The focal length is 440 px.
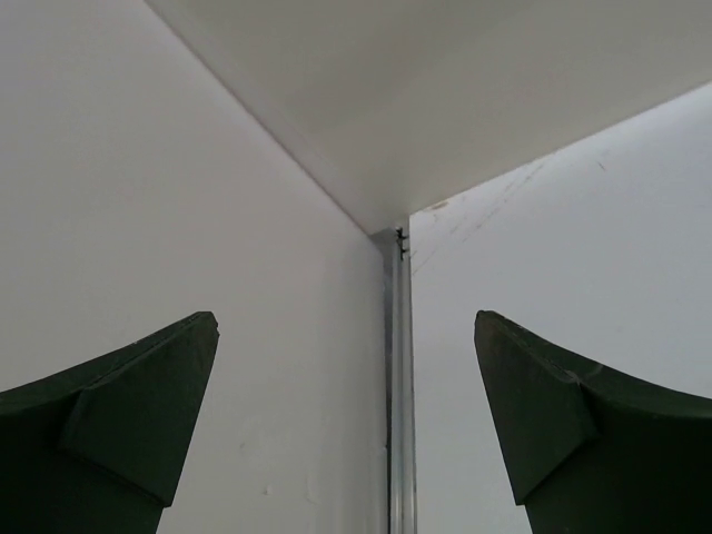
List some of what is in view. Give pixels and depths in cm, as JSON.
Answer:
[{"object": "wall joint", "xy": [401, 356], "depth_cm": 64.1}, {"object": "metal strip", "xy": [397, 389], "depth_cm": 60.6}]

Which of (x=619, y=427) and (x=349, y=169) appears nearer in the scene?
(x=619, y=427)

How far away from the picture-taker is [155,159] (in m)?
0.442

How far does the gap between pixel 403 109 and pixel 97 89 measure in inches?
14.48

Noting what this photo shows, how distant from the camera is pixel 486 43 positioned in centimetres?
52.2

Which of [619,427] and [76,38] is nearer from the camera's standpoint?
[619,427]

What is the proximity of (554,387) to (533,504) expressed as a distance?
0.109 feet

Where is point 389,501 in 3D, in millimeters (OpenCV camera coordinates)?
(39, 286, 543)

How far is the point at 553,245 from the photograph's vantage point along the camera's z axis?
0.549 meters

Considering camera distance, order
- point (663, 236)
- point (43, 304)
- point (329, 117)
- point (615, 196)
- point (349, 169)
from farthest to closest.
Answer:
1. point (349, 169)
2. point (329, 117)
3. point (615, 196)
4. point (663, 236)
5. point (43, 304)

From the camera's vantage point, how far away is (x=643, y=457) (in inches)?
2.39

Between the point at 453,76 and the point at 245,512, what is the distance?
0.548 m

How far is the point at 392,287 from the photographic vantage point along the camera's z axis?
752 millimetres

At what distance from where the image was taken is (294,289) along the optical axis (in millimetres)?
567

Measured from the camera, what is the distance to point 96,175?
14.96 inches

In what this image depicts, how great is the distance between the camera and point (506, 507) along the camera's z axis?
42.5 centimetres

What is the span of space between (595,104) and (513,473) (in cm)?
60.3

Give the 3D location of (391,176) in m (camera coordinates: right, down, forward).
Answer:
(0.051, -0.155, 0.697)
